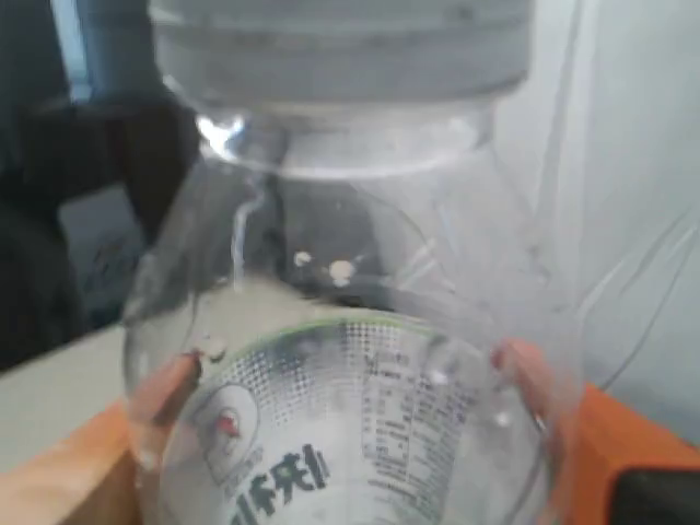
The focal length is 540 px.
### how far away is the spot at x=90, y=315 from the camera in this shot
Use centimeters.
151 centimeters.

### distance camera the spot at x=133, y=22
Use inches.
68 inches.

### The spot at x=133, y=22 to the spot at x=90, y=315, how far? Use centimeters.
92 centimeters.

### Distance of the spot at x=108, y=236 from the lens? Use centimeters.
151 centimeters.

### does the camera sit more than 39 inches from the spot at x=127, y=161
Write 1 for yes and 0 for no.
1

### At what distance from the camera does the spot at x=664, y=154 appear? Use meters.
0.54 meters.

